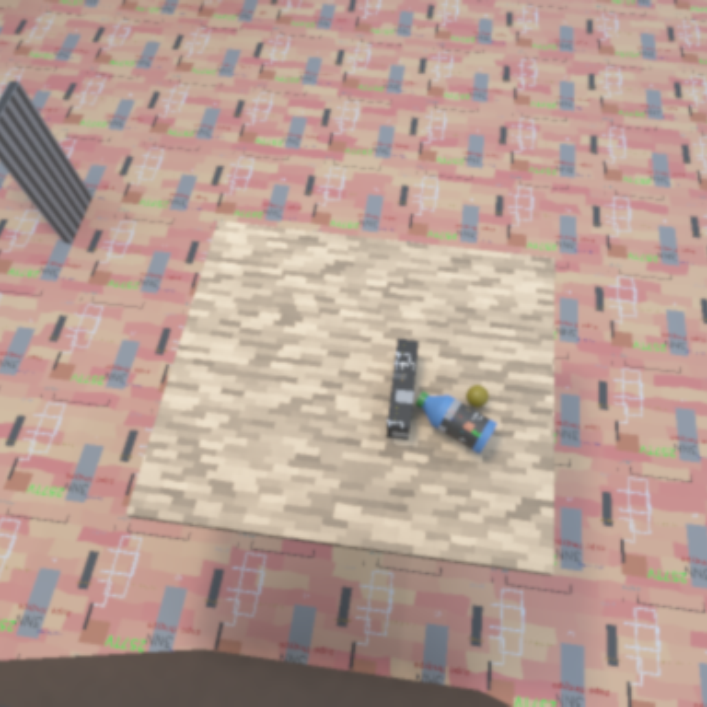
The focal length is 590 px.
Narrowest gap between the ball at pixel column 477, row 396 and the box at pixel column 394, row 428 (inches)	3.9
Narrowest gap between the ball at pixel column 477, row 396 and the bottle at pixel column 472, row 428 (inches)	0.5
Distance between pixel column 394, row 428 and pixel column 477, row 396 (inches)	6.7
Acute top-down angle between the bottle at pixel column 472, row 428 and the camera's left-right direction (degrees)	34
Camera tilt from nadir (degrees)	26
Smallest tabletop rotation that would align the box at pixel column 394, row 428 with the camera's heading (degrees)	12
